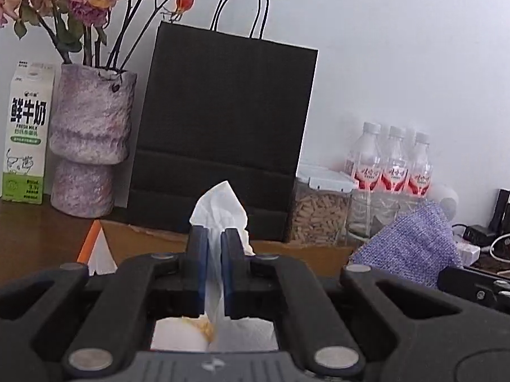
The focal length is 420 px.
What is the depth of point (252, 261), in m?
0.10
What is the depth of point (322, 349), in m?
0.06
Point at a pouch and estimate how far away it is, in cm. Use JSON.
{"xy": [410, 242], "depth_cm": 23.7}
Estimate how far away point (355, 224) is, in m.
0.67
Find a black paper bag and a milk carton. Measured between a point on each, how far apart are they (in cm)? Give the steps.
Black paper bag: pixel (222, 140), depth ≈ 64.2 cm
Milk carton: pixel (26, 133), depth ≈ 63.1 cm
Offset in the image plane ≈ 31.7 cm
Depth offset = 64.2 - 63.1 = 1.1 cm
Total distance = √(offset in the image plane² + depth offset²) = √(31.7² + 1.1²) = 31.7 cm
